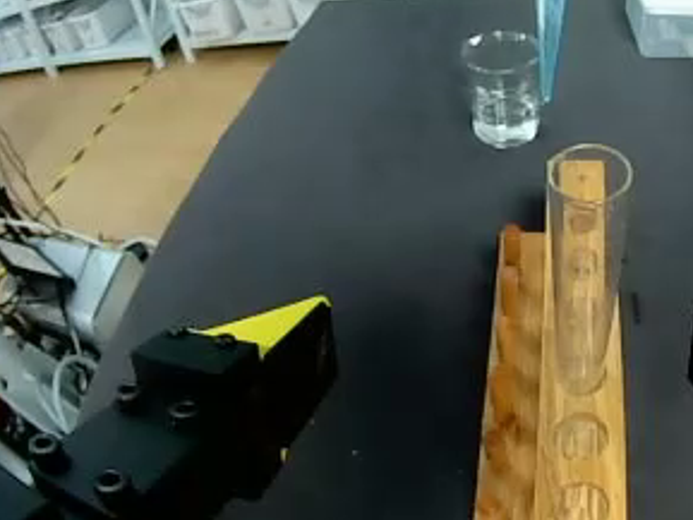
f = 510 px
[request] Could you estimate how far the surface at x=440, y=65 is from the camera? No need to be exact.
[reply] 51 centimetres
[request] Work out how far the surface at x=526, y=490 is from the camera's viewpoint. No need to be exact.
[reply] 24 centimetres
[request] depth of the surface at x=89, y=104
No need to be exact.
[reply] 246 centimetres
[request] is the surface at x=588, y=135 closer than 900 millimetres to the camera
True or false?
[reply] True
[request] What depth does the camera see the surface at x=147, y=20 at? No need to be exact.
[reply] 232 centimetres
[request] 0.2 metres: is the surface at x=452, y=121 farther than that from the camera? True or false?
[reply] True
